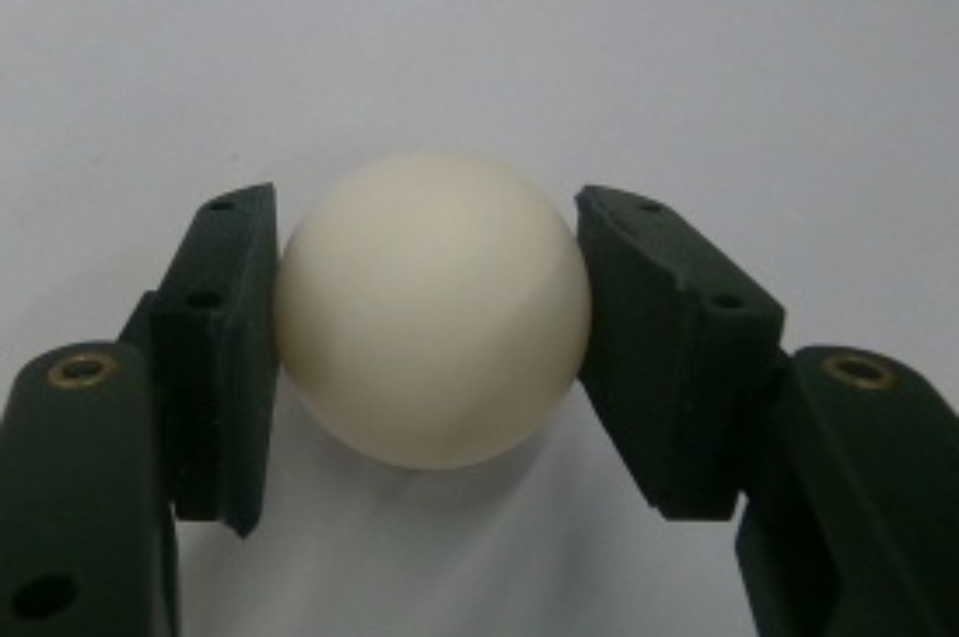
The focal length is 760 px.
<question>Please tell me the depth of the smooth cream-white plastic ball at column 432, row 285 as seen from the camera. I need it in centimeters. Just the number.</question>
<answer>7.6</answer>
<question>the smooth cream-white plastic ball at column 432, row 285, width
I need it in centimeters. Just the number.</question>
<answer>3.6</answer>
